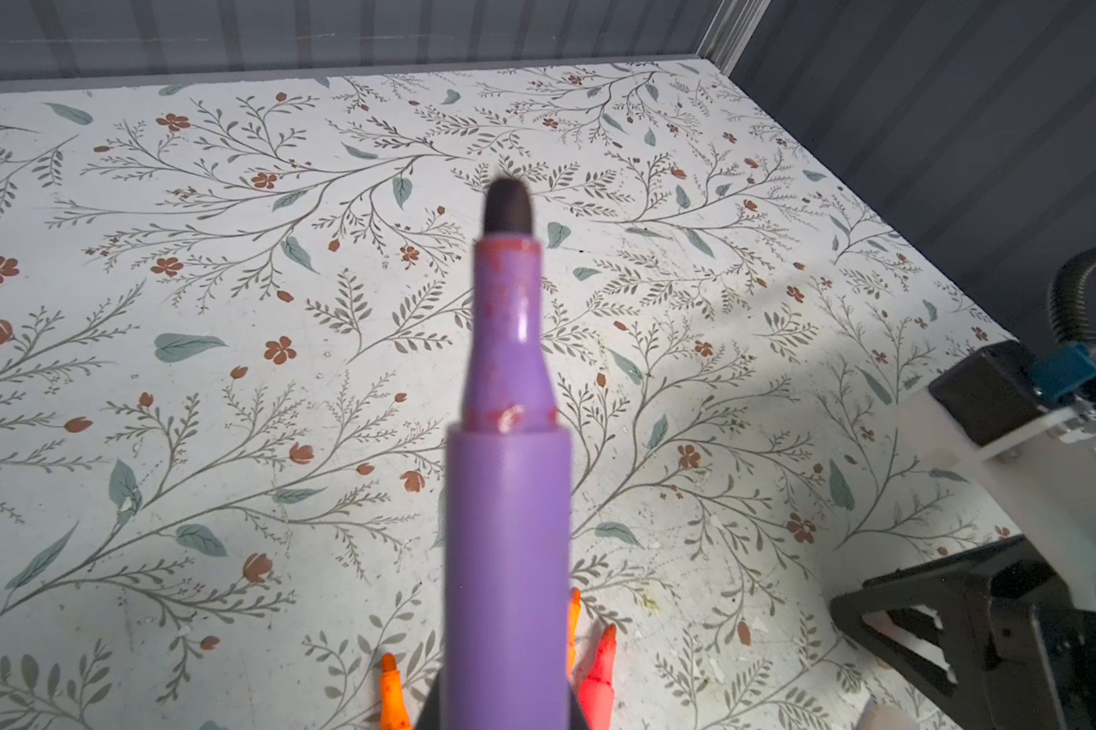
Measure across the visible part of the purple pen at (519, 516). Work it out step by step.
Actual size: about 1.4 cm
Endpoints: (445, 515), (570, 517)
Size in the image = sqrt((570 - 445)^2 + (517 - 515)^2) = 125 px
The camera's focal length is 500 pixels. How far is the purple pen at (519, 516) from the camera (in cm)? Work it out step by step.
Depth = focal length * actual size / size in the image = 500 * 1.4 / 125 = 5.6 cm
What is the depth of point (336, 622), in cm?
21.3
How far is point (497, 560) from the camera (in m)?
0.053
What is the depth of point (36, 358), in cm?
23.8
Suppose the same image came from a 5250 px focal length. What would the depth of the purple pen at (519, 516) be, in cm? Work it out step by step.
Depth = focal length * actual size / size in the image = 5250 * 1.4 / 125 = 58.8 cm
